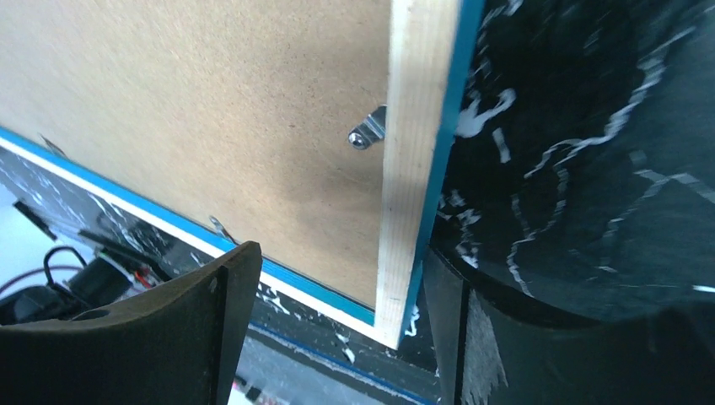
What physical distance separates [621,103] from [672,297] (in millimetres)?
71

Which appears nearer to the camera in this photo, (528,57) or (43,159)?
(528,57)

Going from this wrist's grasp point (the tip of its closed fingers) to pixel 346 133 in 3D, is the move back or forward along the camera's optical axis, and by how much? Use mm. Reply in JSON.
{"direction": "back", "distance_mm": 19}

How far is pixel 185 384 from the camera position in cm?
8.4

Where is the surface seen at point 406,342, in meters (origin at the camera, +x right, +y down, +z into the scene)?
(0.032, 0.089, 0.238)

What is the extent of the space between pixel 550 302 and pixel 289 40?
0.14m

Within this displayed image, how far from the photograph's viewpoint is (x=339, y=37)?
0.346 feet

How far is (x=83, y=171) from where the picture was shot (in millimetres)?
319

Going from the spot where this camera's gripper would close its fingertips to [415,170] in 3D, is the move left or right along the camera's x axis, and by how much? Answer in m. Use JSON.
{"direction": "right", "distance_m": 0.026}

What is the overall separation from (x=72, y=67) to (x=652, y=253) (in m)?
0.28

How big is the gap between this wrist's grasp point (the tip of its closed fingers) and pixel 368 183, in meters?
0.03

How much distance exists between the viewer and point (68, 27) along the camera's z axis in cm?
17.3

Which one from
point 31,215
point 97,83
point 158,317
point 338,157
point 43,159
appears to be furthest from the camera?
point 31,215

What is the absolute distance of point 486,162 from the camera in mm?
114

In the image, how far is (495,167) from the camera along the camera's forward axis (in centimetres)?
11.3

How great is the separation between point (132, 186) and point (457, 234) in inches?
10.22

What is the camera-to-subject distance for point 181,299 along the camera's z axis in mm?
86

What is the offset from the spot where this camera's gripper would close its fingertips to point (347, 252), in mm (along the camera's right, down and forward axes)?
(3, 6, 40)

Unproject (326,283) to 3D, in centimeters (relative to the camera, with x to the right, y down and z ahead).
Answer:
(-2.0, 4.8, 23.0)

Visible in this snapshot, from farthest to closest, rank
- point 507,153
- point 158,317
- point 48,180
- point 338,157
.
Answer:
point 48,180, point 338,157, point 507,153, point 158,317

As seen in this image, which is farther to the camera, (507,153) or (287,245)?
(287,245)

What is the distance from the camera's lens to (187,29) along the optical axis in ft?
0.44

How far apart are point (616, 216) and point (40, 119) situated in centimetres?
37.8

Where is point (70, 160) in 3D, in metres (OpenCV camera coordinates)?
(-0.257, -0.041, 0.322)

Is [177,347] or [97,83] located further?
[97,83]

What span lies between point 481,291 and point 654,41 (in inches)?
2.54

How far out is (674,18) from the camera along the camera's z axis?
0.07 meters
